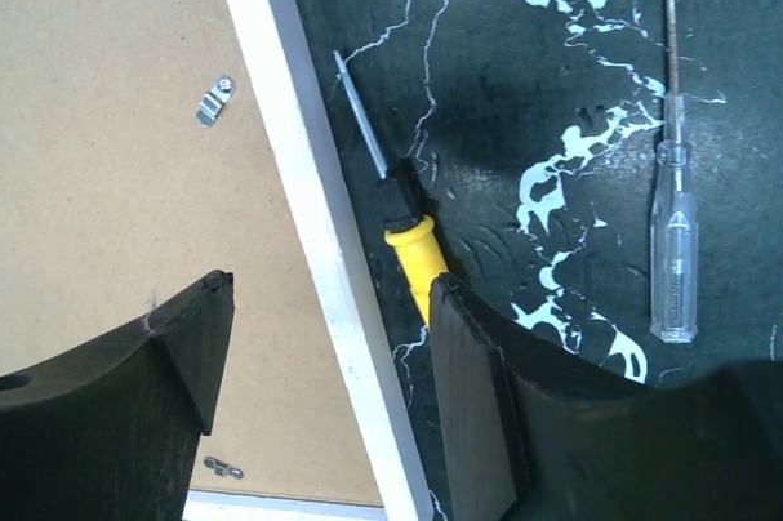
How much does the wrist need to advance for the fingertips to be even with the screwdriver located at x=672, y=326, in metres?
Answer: 0.010 metres
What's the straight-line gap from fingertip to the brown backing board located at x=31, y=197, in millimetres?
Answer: 183 millimetres
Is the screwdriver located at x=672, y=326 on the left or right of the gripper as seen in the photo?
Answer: right
